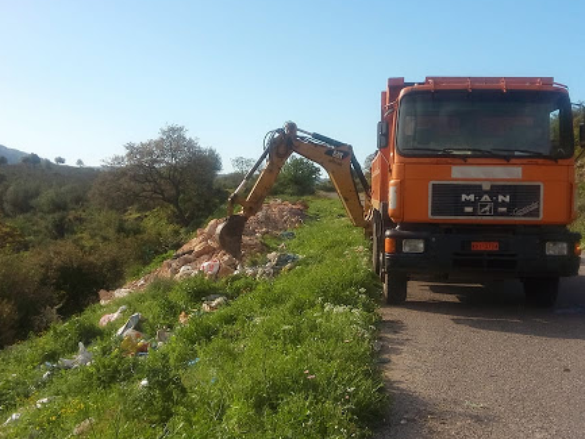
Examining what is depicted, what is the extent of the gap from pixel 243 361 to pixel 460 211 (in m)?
3.67

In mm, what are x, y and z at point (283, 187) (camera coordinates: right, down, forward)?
(-797, -2783, 53468)

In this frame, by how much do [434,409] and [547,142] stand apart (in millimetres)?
4418

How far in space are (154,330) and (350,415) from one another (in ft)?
19.3

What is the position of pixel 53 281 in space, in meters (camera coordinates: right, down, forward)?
(-9.17, 2.39, 24.10)

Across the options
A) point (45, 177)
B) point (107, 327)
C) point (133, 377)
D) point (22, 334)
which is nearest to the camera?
point (133, 377)

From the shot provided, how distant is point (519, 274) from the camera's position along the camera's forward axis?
25.6 feet

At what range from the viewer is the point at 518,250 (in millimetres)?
7666

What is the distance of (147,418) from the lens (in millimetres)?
4564

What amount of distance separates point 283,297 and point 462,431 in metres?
4.59

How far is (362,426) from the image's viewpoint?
425cm

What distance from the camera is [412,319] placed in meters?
7.84

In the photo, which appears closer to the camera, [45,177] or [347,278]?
[347,278]

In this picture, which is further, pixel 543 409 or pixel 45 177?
pixel 45 177

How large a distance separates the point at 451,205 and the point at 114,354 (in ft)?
14.3

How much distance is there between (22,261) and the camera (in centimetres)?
2297

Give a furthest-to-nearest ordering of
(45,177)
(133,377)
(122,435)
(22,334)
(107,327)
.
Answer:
(45,177) → (22,334) → (107,327) → (133,377) → (122,435)

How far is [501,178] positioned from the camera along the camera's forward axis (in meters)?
7.62

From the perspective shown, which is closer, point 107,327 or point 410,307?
point 410,307

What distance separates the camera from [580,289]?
10.1 metres

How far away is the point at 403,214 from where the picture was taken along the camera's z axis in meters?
7.86

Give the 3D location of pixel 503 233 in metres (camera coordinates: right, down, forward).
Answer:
(2.66, 0.17, 7.79)

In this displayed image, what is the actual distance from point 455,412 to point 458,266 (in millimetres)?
3404
